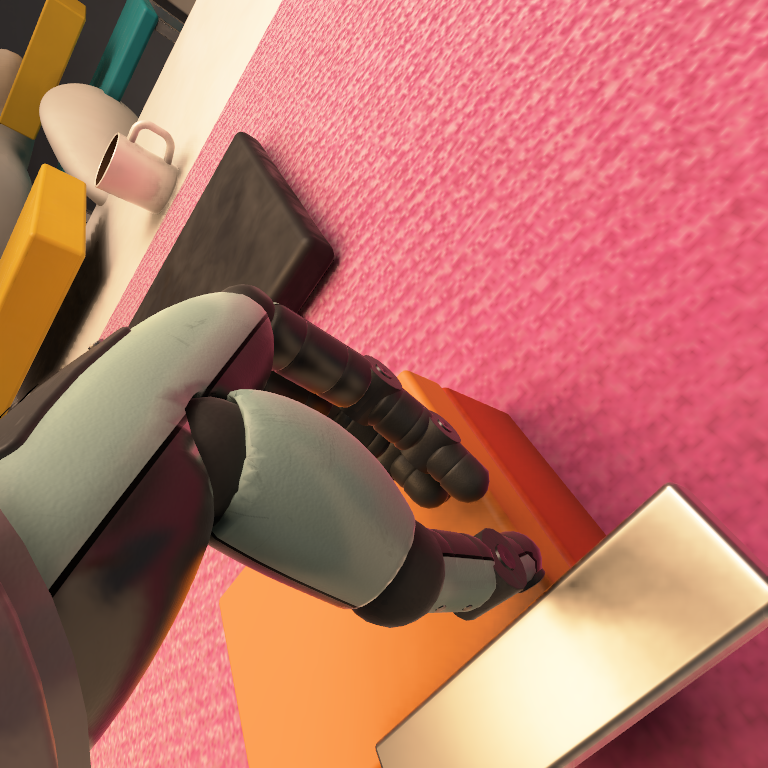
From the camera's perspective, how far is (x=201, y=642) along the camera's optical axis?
370mm

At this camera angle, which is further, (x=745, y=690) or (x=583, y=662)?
(x=745, y=690)

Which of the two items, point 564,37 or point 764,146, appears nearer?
point 764,146

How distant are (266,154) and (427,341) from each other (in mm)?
315

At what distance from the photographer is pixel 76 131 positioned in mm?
1199

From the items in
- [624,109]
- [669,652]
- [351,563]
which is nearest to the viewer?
[351,563]

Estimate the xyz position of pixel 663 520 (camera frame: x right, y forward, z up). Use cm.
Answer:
(5.9, 11.8, -2.9)

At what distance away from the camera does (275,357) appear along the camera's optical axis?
12.4 centimetres

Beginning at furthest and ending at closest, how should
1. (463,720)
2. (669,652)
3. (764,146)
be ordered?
(764,146)
(463,720)
(669,652)

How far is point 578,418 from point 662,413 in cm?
3.1

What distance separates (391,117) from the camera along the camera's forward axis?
1.273 feet

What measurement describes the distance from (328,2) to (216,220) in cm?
24.5

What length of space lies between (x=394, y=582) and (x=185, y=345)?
5.0cm

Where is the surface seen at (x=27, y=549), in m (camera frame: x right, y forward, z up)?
(-0.033, 0.052, -0.016)

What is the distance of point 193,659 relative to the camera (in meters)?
0.37

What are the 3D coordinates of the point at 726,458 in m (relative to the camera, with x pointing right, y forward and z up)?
(0.107, 0.175, -0.023)

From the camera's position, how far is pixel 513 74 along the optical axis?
0.31 m

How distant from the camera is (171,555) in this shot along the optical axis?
0.207 feet

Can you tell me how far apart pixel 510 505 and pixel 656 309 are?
100 millimetres

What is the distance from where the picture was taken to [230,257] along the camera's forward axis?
45.1cm

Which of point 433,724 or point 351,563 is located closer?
point 351,563

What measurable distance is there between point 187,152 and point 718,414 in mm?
798

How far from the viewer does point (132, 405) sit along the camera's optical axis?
0.231 ft
